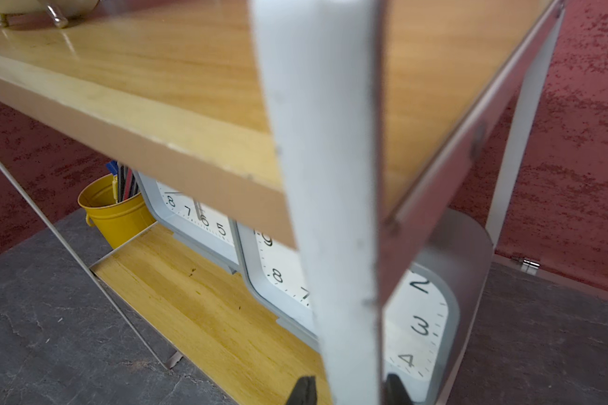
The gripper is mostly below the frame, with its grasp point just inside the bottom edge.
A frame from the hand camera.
which direction should the robot hand go, and how much, to face the top board at column 192, row 61 straight on 1.9 inches to the left and 3.3 inches up.
The top board at column 192, row 61 — depth? Approximately 3.9 inches.
